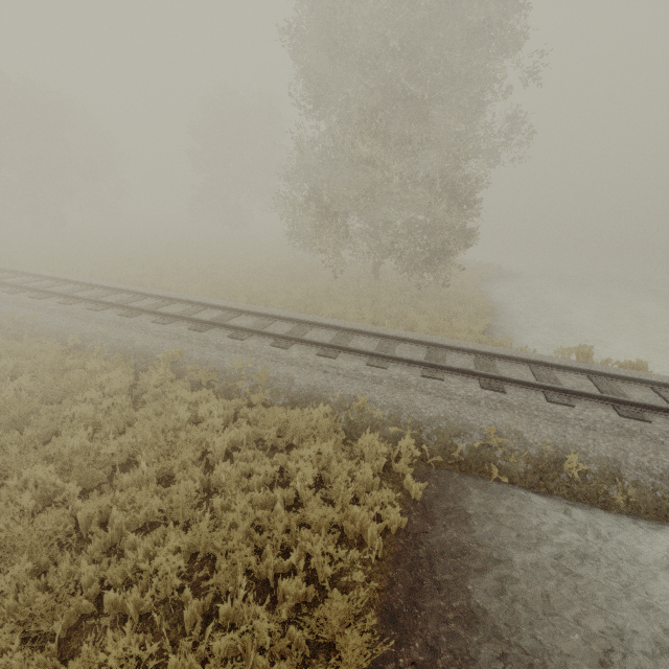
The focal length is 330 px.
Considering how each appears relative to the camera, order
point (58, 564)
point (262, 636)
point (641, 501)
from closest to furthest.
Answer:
point (262, 636)
point (58, 564)
point (641, 501)

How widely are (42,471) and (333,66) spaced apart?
52.7 ft

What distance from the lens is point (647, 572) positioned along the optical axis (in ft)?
15.8

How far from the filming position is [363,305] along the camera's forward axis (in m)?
15.5

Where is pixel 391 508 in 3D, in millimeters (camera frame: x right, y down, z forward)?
(879, 2685, 5160)

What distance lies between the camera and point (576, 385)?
332 inches

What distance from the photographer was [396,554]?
470 cm

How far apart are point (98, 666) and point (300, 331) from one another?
26.6 ft

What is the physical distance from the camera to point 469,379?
8.32 metres

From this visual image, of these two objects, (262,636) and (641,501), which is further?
(641,501)

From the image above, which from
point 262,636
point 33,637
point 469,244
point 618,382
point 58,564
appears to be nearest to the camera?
point 262,636

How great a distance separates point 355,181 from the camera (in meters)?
14.9

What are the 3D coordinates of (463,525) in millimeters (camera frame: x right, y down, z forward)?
(2026, 2994, 5250)

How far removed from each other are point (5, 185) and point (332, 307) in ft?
102

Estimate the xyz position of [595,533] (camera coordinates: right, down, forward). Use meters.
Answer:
(4.17, 3.18, 5.35)

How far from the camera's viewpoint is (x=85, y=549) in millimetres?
4406

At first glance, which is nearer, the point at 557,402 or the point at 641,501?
the point at 641,501

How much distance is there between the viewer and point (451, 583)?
439 centimetres

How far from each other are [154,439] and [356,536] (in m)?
3.78

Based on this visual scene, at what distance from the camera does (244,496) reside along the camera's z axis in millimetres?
5035

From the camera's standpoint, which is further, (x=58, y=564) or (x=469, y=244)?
(x=469, y=244)

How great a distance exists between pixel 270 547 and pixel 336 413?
10.4 ft
